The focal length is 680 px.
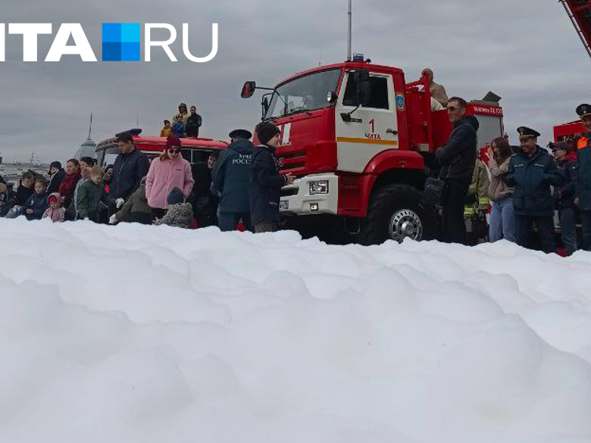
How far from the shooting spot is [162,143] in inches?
450

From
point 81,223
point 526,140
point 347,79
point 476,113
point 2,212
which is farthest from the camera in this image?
point 2,212

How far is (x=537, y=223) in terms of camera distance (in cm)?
675

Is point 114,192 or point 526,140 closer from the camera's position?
point 526,140

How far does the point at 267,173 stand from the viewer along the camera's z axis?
21.9ft

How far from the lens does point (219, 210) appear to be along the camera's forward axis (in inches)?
293

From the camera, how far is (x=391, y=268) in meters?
2.44

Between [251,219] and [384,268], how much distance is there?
15.0 ft

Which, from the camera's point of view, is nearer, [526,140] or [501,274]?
[501,274]

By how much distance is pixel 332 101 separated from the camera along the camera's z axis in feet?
26.1

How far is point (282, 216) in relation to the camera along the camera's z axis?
8.34m

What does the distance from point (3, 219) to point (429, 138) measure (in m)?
5.95

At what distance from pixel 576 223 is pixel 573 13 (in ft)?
15.6

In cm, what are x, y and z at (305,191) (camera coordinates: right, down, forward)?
(12, -36, 793)

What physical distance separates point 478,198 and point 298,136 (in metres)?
2.54

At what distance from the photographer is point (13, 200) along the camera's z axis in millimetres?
12125

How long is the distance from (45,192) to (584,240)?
768 centimetres

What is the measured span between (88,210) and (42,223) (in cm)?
552

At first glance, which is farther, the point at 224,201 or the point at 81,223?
the point at 224,201

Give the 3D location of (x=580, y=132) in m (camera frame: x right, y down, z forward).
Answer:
(4.16, -1.30, 9.86)

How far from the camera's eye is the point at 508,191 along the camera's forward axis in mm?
7262

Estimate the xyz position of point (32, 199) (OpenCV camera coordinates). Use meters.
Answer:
(-3.98, -0.33, 10.29)

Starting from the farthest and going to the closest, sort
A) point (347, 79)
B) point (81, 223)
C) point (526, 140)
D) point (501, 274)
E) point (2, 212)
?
point (2, 212)
point (347, 79)
point (526, 140)
point (81, 223)
point (501, 274)
